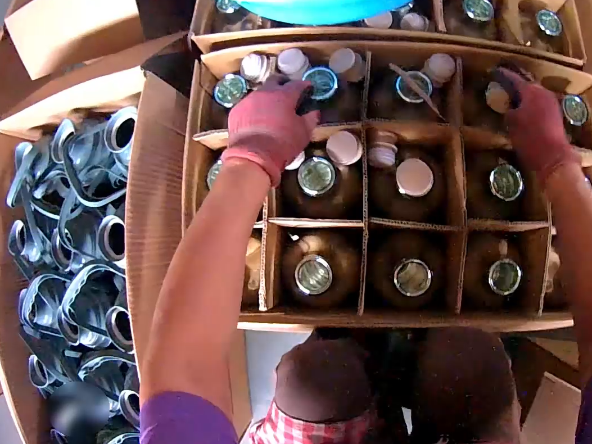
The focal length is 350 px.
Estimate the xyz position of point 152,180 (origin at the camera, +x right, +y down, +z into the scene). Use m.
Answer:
(-0.182, -0.054, 0.412)

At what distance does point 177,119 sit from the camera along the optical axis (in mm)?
456

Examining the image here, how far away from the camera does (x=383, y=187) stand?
1.464ft

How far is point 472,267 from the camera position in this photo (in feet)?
1.361

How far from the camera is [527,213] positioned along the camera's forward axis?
16.90 inches

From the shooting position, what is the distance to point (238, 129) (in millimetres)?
347

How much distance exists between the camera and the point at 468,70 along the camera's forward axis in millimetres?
377

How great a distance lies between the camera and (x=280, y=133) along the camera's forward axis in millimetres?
339

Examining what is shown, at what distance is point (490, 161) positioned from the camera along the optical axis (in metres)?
0.438

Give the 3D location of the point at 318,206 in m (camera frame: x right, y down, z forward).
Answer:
(0.028, -0.019, 0.444)

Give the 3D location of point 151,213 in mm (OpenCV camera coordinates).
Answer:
(-183, -13, 414)

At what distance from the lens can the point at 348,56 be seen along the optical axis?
41.2cm
